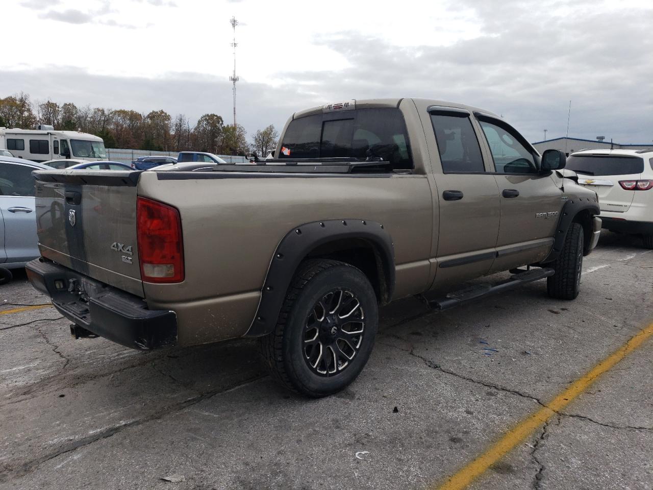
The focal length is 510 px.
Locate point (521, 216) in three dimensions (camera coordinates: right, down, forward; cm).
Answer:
(177, -26, 466)

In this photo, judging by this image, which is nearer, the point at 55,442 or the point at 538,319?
the point at 55,442

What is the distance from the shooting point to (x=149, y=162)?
81.1 feet

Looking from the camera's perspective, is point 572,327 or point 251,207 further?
point 572,327

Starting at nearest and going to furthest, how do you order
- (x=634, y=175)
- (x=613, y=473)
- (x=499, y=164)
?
(x=613, y=473), (x=499, y=164), (x=634, y=175)

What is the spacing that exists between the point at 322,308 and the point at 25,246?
184 inches

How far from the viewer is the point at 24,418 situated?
302 centimetres

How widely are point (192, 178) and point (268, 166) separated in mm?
1682

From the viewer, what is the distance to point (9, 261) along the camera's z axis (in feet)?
19.8

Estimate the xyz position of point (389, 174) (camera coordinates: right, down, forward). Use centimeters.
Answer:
(44, -49, 357)

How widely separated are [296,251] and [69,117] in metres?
70.9

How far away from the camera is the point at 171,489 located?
7.74ft

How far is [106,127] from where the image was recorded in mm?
67750

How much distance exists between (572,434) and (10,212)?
6.19m

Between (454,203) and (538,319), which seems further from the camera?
(538,319)

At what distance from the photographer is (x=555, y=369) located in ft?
12.5

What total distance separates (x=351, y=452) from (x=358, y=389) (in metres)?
0.75

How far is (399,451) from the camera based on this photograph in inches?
106

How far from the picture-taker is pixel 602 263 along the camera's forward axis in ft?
26.6

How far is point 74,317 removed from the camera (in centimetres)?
303

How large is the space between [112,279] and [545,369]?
3064mm

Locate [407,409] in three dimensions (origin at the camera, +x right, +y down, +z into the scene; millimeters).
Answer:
(501, 1010, 3148)

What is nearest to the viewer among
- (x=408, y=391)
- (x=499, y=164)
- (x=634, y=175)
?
(x=408, y=391)
